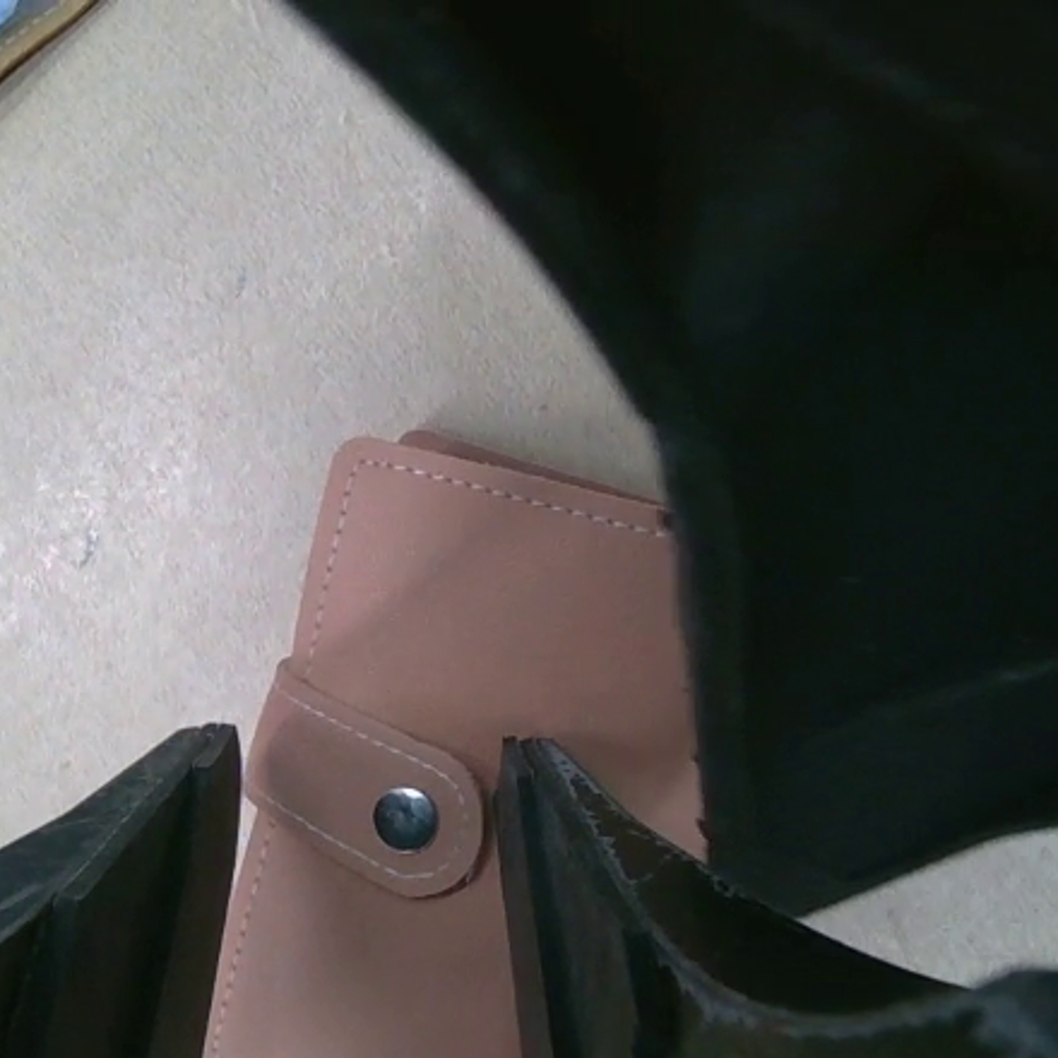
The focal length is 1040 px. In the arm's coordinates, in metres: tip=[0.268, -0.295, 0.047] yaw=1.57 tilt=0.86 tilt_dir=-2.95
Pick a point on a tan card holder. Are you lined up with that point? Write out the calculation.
Tan card holder: pixel (486, 631)
Going straight down, the gripper lands at: (370, 753)
Error right in the image ≈ 0.017 m
Error up in the image ≈ 0.018 m
Image right, in the arm's axes = (cos(yaw), sin(yaw)) = (cos(1.57), sin(1.57)) = (0.001, 1.000)
Image up, in the arm's axes = (-sin(yaw), cos(yaw)) = (-1.000, 0.001)
Move = error right × image right + error up × image up = 0.017 × (0.001, 1.000) + 0.018 × (-1.000, 0.001) = (-0.018, 0.017) m
Goal = tip + move = (0.268, -0.295) + (-0.018, 0.017) = (0.250, -0.278) m
Distance to move = √((-0.018)² + 0.017²) = 0.025 m
Lined up (within 0.02 m)? 0.025 ≥ 0.02, so no
